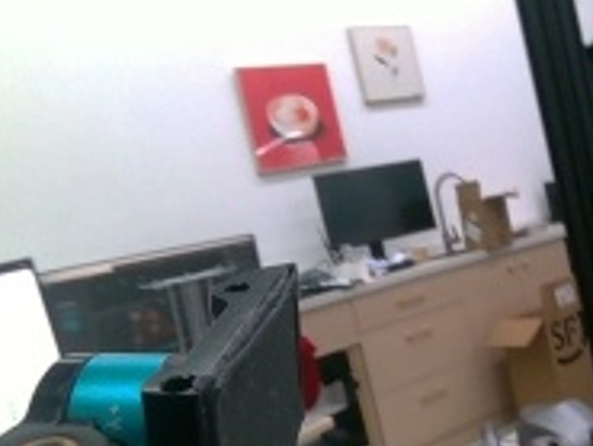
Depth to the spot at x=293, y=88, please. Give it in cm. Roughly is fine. Around 359 centimetres.
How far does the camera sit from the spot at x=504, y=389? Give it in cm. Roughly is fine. Around 310 centimetres.
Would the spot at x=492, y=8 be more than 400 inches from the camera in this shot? No.
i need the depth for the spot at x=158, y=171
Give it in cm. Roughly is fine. Around 322 centimetres.
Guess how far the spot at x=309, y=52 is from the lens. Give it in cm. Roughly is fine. Around 366 centimetres.
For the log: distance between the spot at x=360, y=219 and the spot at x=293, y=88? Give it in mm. Around 749 millimetres.
